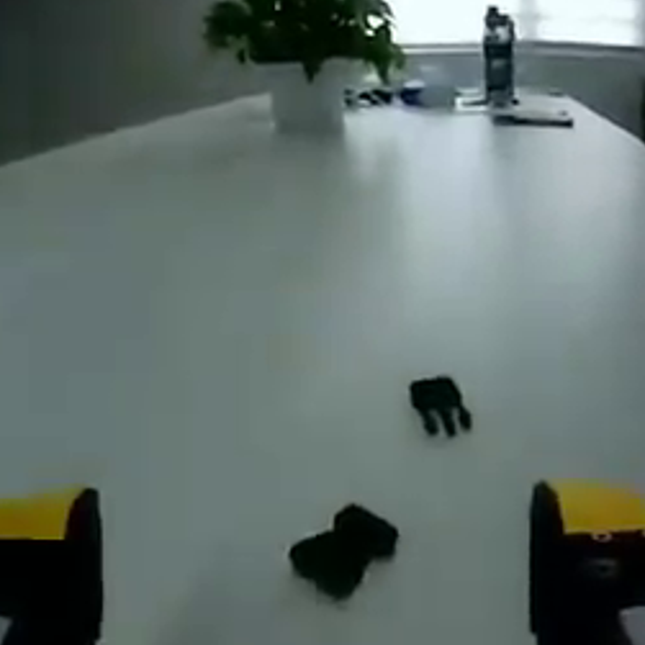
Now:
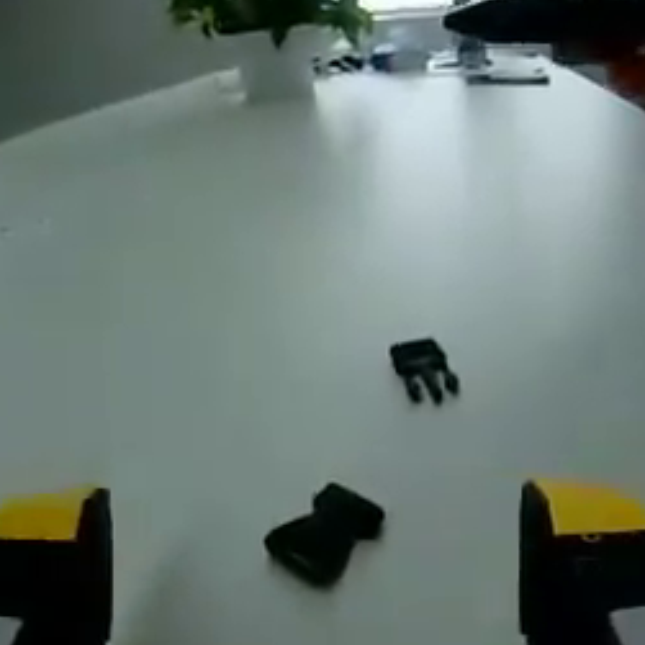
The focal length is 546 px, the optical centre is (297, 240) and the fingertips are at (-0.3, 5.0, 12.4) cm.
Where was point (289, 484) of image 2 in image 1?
[304, 507]
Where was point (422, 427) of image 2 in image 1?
[437, 458]
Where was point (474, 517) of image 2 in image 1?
[484, 538]
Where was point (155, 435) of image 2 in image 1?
[181, 454]
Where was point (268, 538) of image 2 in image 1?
[292, 551]
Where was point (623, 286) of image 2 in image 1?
[635, 331]
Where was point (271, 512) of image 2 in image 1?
[292, 530]
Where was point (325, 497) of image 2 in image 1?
[344, 516]
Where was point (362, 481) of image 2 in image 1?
[379, 504]
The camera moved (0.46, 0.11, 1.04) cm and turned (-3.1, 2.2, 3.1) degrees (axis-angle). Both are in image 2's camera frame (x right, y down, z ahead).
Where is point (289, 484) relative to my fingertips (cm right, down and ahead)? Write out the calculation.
In image 1: (304, 507)
Lens distortion: too large to triangulate
Estimated depth ≈ 16.0 cm
Right of the camera ≈ -0.3 cm
Down from the camera ≈ 7.7 cm
Offset = (right, down, depth) - fingertips = (-0.3, 7.7, 16.0) - (-0.3, 5.0, 12.4) = (0.0, 2.7, 3.6) cm
Between the fingers? no
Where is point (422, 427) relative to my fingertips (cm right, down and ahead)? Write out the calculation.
In image 1: (437, 458)
Lens distortion: too large to triangulate
Estimated depth ≈ 17.6 cm
Right of the camera ≈ 4.3 cm
Down from the camera ≈ 6.4 cm
Offset = (right, down, depth) - fingertips = (4.3, 6.4, 17.6) - (-0.3, 5.0, 12.4) = (4.6, 1.4, 5.2) cm
Between the fingers? no
